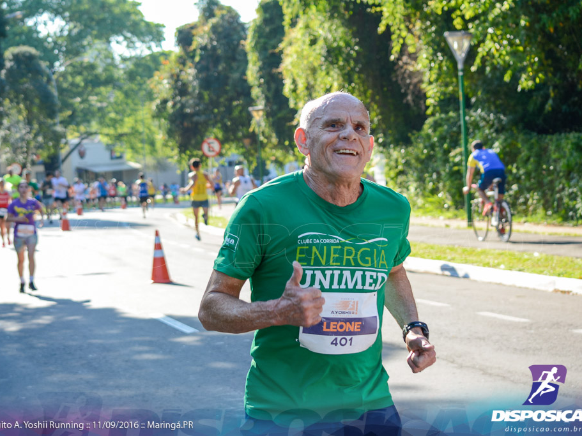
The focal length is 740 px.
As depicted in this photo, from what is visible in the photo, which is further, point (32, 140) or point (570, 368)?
point (32, 140)

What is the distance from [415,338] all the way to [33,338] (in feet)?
18.7

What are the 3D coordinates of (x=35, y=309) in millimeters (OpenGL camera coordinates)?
(-3097, -1107, -9001)

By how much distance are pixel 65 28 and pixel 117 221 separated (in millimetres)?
36723

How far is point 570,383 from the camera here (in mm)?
5021

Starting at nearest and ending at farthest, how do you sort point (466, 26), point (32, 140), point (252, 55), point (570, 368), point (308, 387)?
point (308, 387) → point (570, 368) → point (466, 26) → point (252, 55) → point (32, 140)

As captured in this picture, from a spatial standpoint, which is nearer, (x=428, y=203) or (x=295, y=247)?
(x=295, y=247)

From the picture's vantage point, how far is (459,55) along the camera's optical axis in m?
15.3

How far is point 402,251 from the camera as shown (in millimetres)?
2609

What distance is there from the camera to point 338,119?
7.83ft

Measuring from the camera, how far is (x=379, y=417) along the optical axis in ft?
7.55

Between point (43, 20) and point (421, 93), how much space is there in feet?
140

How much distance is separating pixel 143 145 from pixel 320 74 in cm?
3967

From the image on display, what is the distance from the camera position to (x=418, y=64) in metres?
18.1

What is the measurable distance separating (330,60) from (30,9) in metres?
40.5

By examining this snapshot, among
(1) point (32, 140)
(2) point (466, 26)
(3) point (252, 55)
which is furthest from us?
(1) point (32, 140)

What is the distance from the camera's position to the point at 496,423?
2126 mm

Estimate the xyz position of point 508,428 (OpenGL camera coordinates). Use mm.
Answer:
(638, -616, -2183)

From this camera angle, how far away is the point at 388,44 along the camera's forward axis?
879 inches

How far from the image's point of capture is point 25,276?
470 inches

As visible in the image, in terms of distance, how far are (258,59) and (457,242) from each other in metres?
19.2

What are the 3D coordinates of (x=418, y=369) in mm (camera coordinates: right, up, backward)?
(416, -495, -2436)

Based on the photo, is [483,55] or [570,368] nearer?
[570,368]
